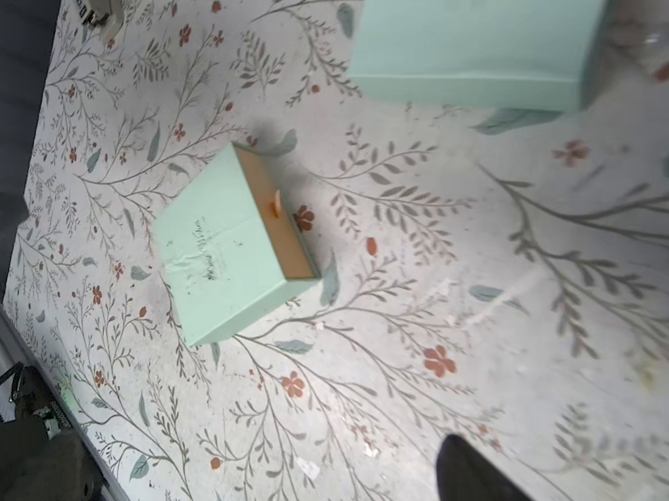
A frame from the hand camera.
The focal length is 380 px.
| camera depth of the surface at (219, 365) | 26.9 cm. |
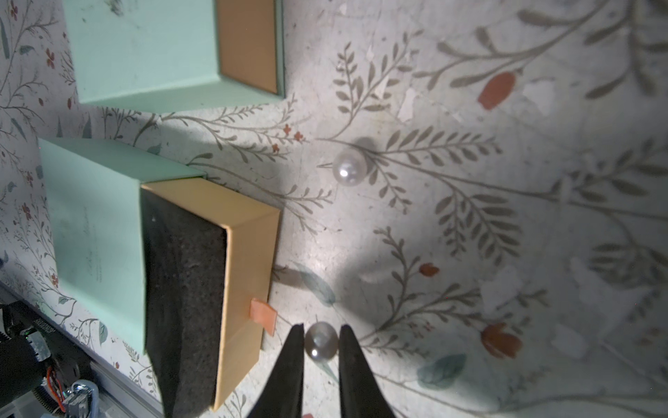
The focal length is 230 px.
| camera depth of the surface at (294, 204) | 11.1 cm. |
